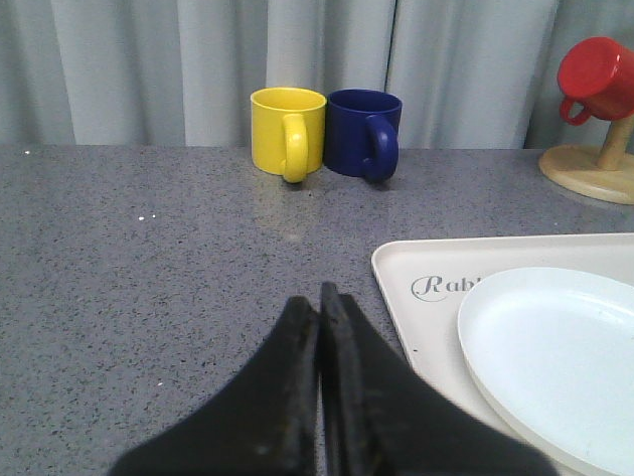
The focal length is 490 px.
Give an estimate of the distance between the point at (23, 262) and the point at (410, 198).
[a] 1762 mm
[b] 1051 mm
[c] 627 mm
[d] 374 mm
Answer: [d] 374 mm
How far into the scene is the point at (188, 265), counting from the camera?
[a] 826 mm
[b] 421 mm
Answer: [b] 421 mm
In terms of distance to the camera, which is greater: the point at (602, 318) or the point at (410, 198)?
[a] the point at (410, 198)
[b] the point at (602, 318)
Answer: [a] the point at (410, 198)
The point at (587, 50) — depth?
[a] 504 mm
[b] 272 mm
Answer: [a] 504 mm
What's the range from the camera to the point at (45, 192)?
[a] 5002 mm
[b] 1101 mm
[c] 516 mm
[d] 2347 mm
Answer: [c] 516 mm
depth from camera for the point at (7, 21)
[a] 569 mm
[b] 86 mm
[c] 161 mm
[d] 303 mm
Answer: [a] 569 mm
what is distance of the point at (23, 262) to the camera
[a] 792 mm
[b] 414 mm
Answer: [b] 414 mm
